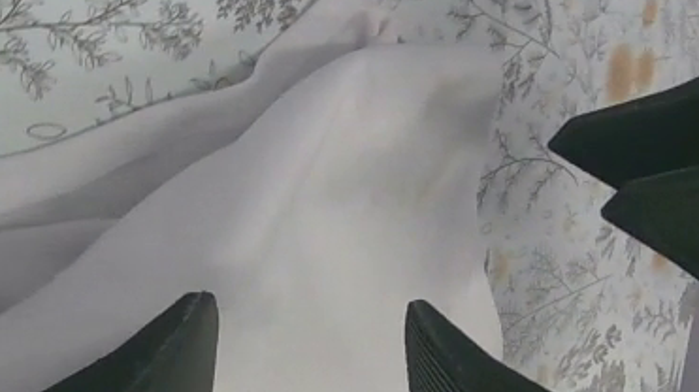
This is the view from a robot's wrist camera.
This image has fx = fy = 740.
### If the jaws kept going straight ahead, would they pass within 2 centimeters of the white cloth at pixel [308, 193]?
No

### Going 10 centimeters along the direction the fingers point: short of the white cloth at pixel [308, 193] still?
No

